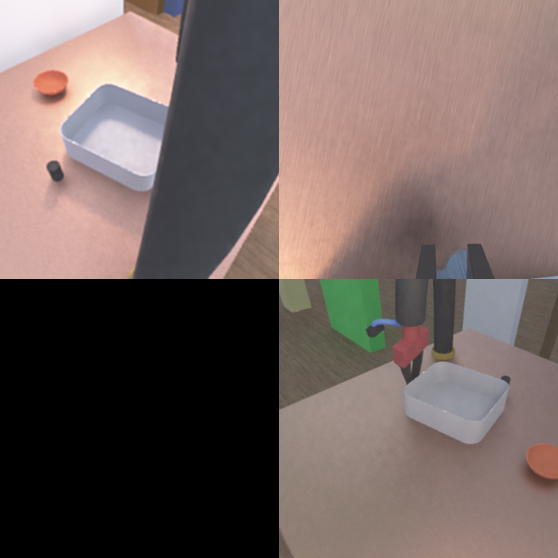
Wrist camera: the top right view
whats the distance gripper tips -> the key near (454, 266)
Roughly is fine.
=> 3 cm
